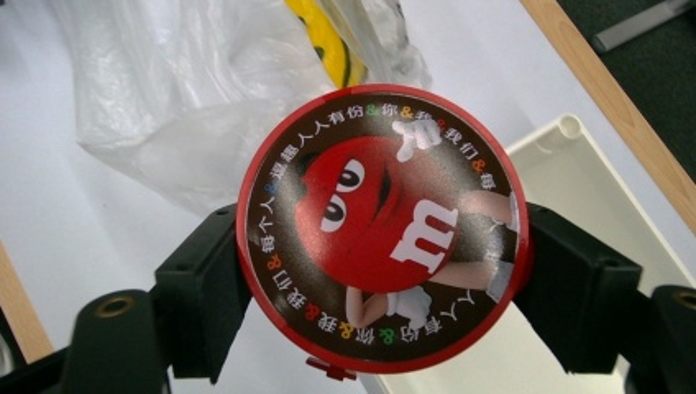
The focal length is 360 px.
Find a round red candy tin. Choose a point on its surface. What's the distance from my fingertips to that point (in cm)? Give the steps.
Where the fingertips would meet: at (375, 217), depth ≈ 11.2 cm
Round red candy tin: at (383, 229), depth ≈ 7.8 cm
Forward = object depth - fingertip depth = 7.8 - 11.2 = -3.4 cm
Right of the fingertips ≈ -0.1 cm
Down from the fingertips ≈ 0.1 cm
Straight-line distance = sqrt(forward^2 + right^2 + down^2) = sqrt((-3.4)^2 + (-0.1)^2 + 0.1^2) = 3.4 cm
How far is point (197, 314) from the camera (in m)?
0.065
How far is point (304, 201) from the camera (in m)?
0.079
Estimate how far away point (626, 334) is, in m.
0.068
